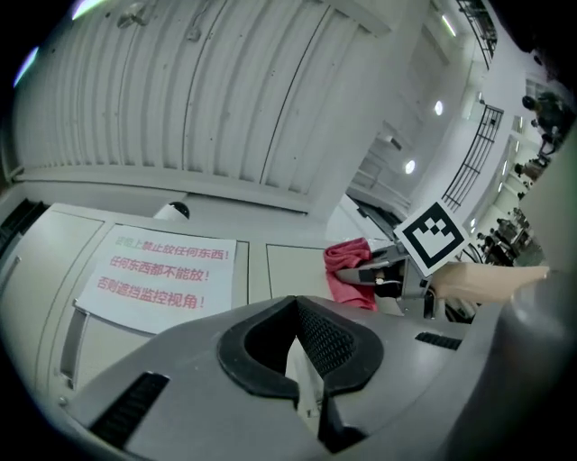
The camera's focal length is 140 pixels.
Ranking point (394, 223) and point (315, 252) by distance from the camera, which comes out farther?
=> Point (394, 223).
Of point (257, 238) and point (187, 316), which is a longer way from the camera?
=> Point (257, 238).
What is the depth value of point (409, 179)? Measure in cm.
=> 374.1cm.
Quick check: how far is point (409, 179) from point (394, 223)? Measure in cm.
=> 192.3cm.
How much extra depth does point (393, 211) have over point (193, 126)? Measure in cm.
=> 324.9cm.
distance point (193, 126) and point (257, 238)
Measure in cm.
=> 121.4cm.
